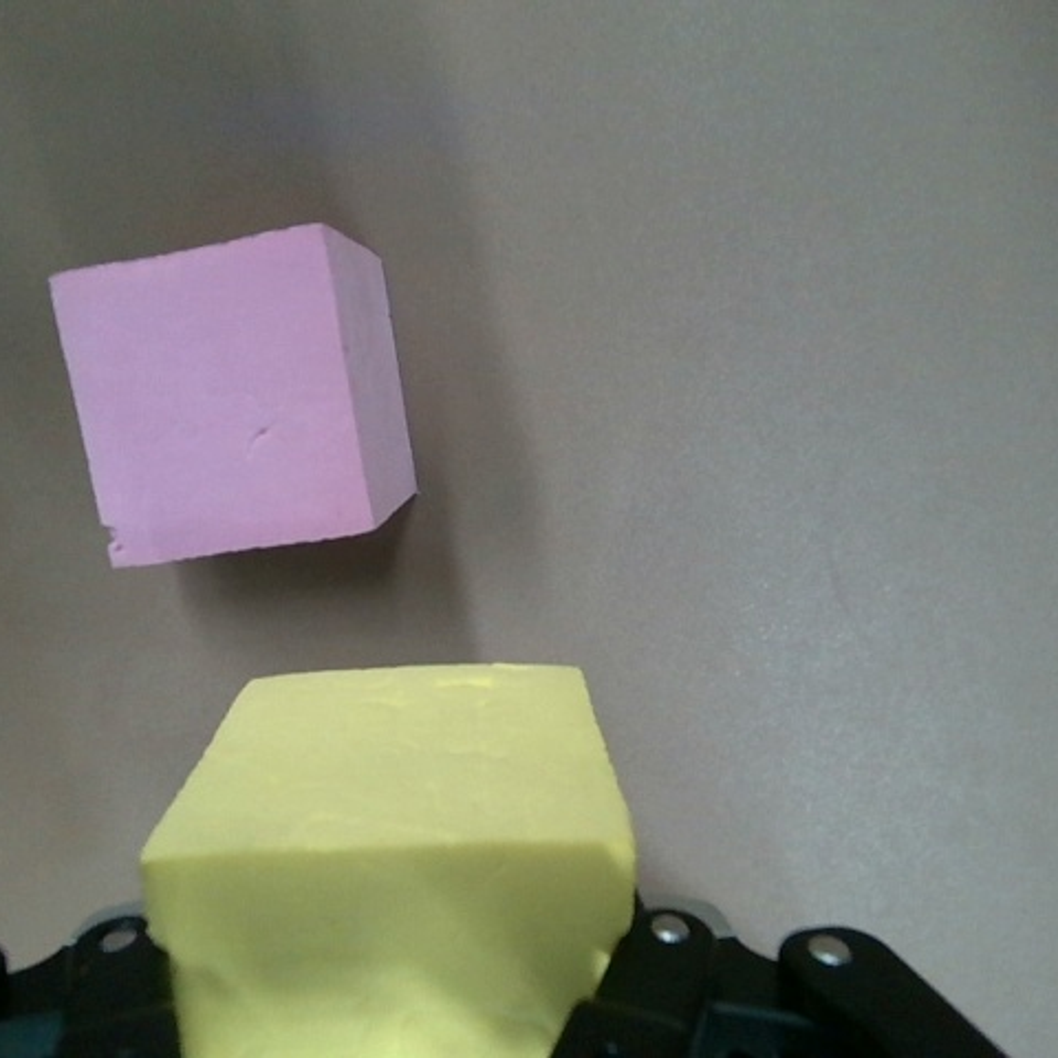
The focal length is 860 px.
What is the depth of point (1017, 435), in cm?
22.1
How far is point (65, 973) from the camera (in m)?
0.107
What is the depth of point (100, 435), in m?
0.179
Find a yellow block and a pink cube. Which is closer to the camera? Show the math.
Yellow block: pixel (386, 865), depth ≈ 10.6 cm
Pink cube: pixel (234, 364), depth ≈ 17.4 cm
Comparison: 10.6 < 17.4
Closer: yellow block
